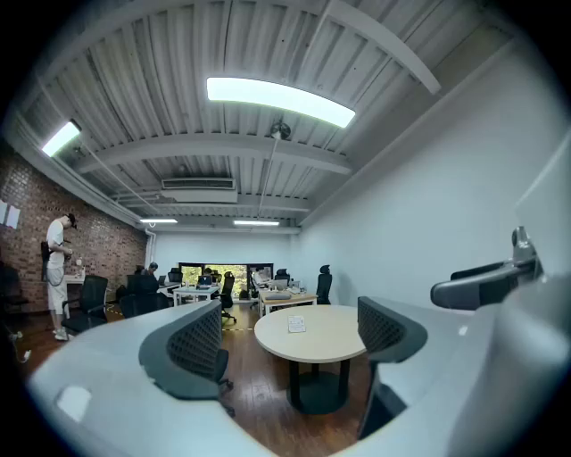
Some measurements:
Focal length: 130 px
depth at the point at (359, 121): 1.37 meters
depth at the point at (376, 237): 1.72 meters
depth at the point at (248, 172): 2.39 meters
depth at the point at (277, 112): 1.30 meters
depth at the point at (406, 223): 1.28 meters
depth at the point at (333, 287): 2.66 meters
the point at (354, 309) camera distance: 1.15 meters
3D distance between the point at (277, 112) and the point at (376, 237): 2.09 meters
